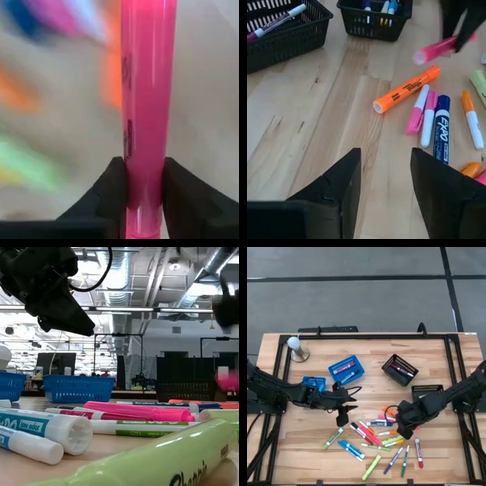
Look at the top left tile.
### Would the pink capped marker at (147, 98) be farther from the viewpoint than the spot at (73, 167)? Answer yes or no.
No.

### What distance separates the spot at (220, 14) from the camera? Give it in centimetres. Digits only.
11.9

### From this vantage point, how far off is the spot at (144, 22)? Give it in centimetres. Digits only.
7.3

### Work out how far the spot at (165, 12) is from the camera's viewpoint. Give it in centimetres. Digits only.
7.3

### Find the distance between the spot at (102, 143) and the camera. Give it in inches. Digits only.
5.6

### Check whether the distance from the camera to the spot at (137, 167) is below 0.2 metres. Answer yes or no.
Yes.

